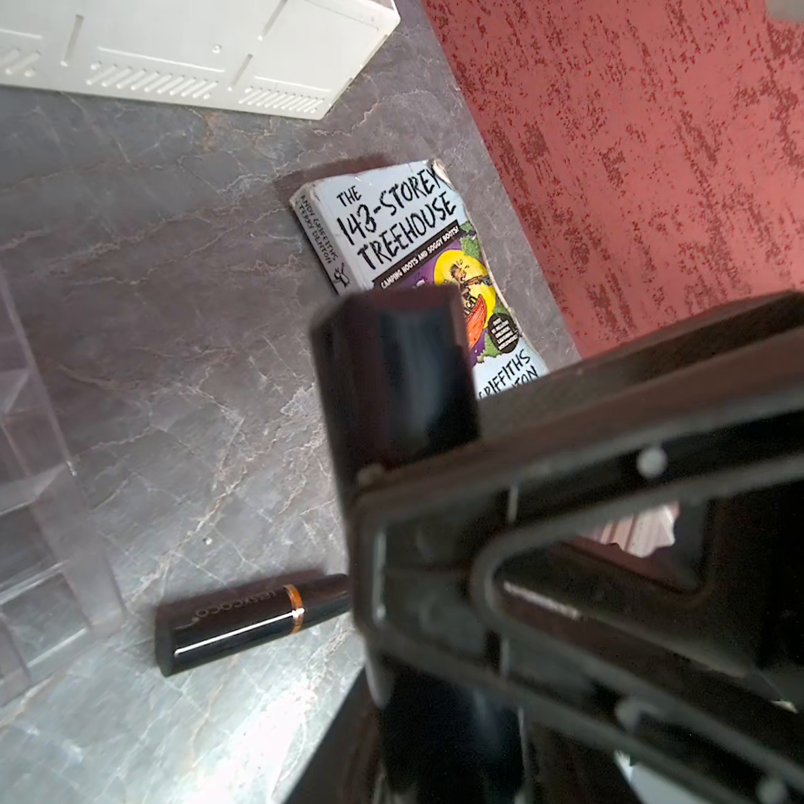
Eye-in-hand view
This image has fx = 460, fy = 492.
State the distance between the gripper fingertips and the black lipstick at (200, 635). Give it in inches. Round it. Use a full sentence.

The distance separating the black lipstick from the fingertips is 5 inches.

